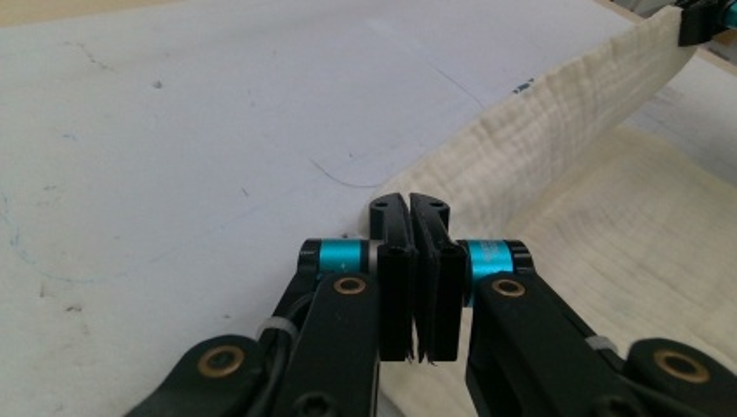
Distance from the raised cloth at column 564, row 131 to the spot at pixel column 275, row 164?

15.7 centimetres

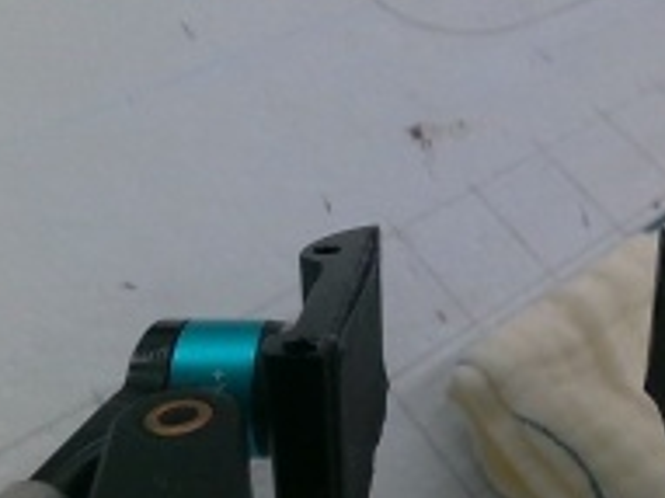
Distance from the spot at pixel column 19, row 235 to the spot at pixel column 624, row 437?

10.8 centimetres

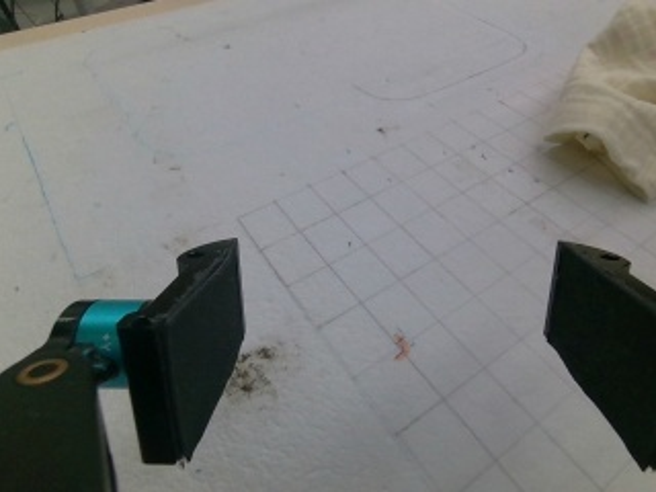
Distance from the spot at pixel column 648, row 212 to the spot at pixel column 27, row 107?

35.4 centimetres

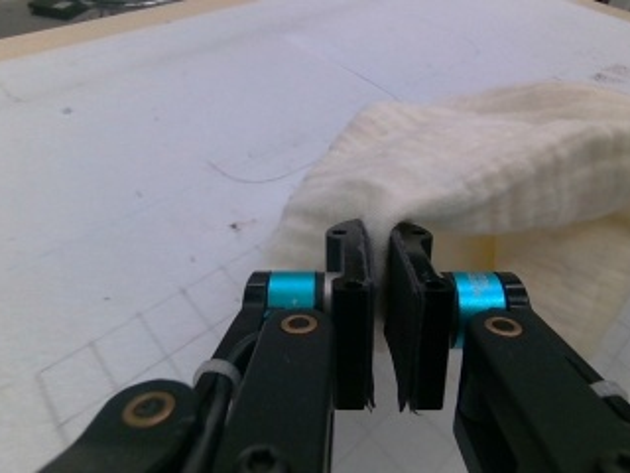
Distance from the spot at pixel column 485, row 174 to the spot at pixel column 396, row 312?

5.5 centimetres

